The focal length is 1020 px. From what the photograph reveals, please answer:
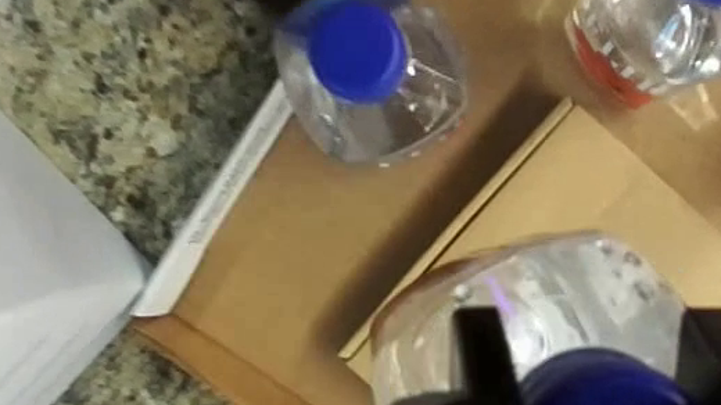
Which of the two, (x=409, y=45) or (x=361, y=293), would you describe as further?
(x=361, y=293)

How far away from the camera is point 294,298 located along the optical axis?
508 millimetres

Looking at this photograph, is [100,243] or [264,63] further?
[264,63]

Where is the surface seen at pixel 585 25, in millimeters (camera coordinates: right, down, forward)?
(91, -71, 411)

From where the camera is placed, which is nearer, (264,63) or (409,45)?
(409,45)

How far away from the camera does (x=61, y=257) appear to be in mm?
421

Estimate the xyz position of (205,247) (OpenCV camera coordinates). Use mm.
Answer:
(-77, 23, 511)

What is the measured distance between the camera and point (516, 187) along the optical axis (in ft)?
1.538

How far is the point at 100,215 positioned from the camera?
51.0 cm

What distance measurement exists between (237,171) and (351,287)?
8.0cm

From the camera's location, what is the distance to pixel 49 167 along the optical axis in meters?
0.508

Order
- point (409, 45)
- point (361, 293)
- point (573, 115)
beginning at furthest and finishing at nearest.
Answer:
point (361, 293)
point (573, 115)
point (409, 45)

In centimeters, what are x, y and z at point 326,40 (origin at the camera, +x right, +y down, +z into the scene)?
(-1.0, -4.9, 31.8)

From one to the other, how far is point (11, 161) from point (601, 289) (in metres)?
0.344

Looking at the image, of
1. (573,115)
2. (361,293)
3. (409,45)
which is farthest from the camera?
(361,293)

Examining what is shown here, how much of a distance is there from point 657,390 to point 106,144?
412 millimetres

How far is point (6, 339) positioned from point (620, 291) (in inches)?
9.45

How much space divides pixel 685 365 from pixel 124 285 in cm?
33.7

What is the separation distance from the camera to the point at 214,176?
0.479 metres

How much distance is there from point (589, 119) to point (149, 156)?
0.218m

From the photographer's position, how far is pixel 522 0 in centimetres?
49.2

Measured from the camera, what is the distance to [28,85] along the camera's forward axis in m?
0.524

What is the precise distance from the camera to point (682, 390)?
166 mm
